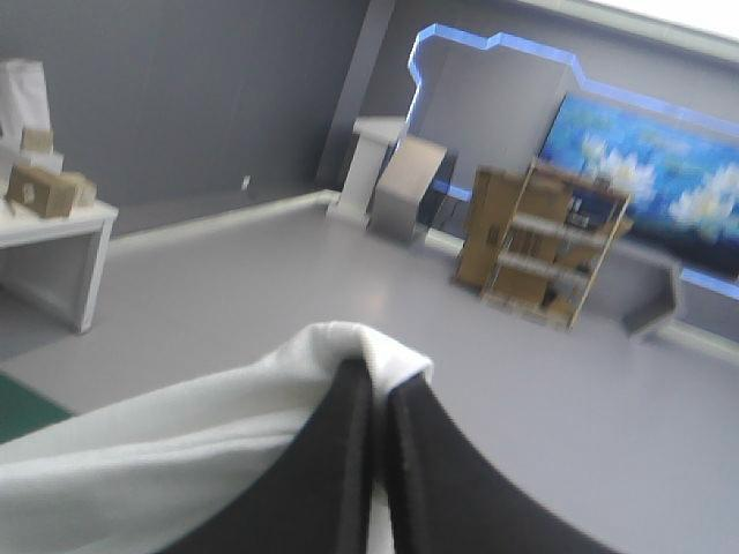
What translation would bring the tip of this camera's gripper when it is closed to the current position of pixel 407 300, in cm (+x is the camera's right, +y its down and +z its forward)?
(26.3, 31.3, 374.5)

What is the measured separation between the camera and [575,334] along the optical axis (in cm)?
418.3

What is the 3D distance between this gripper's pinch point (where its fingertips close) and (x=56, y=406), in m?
1.02

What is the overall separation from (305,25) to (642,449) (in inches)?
156.02

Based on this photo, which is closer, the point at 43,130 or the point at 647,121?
the point at 43,130

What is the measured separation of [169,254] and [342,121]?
3.24 meters

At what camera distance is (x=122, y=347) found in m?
2.43

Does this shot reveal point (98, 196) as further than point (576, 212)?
No

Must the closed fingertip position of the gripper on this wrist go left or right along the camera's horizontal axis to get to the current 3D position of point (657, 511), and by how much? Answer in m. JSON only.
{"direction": "right", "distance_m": 1.185}

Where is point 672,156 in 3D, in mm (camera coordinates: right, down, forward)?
(2471, -760, 4671)

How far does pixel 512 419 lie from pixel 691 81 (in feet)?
11.20

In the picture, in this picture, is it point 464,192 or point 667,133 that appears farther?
point 464,192

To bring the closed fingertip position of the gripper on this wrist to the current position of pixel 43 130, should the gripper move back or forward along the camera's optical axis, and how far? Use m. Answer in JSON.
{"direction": "forward", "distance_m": 2.246}

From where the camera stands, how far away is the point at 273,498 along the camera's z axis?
2.80 inches

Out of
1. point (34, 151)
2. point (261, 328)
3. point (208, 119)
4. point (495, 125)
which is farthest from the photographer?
point (495, 125)

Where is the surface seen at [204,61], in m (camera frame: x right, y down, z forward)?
(-1.063, -1.228, 3.740)

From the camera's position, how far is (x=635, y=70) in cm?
477.1

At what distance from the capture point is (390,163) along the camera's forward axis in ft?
17.25

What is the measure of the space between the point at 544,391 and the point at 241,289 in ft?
5.86

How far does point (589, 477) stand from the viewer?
2.46 meters

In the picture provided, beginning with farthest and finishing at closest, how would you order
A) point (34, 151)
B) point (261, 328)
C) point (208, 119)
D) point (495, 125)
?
point (495, 125)
point (208, 119)
point (261, 328)
point (34, 151)

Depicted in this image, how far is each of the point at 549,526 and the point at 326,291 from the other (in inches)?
141.15

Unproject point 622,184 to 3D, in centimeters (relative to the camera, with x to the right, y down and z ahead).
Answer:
(215.9, -55.9, 486.6)

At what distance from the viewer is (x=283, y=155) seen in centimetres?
541.5

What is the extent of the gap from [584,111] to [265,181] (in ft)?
9.50

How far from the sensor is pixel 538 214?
4.08 metres

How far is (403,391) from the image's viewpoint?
0.10 metres
